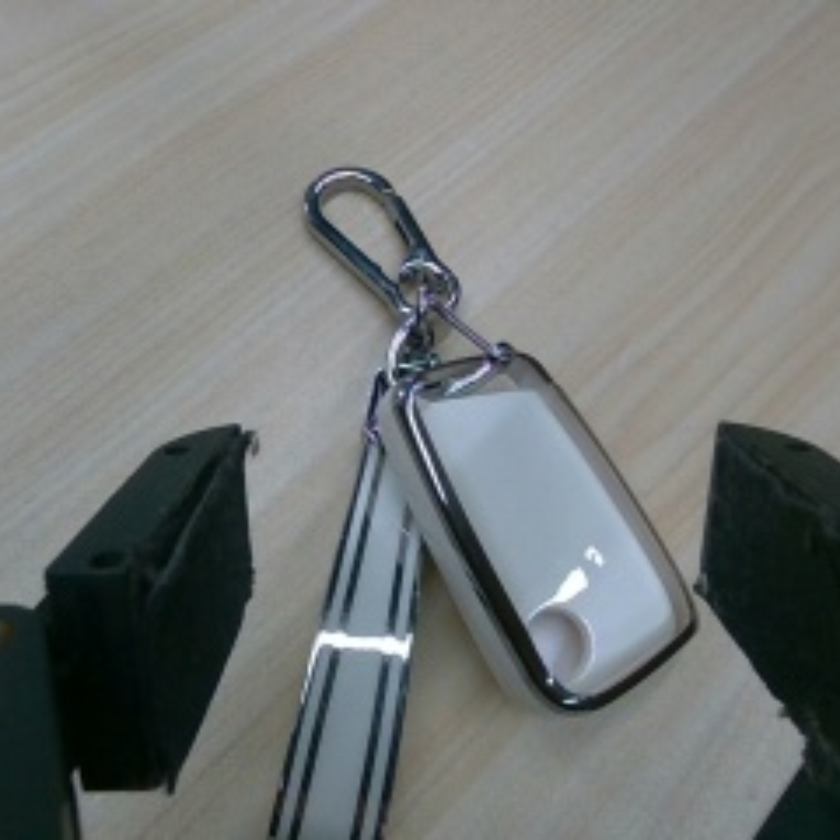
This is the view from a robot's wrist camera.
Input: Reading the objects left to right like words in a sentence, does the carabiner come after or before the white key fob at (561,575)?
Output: before
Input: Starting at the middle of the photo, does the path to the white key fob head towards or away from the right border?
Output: towards
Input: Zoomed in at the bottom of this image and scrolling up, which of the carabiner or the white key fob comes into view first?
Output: the white key fob
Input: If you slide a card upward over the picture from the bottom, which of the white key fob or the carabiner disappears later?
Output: the carabiner
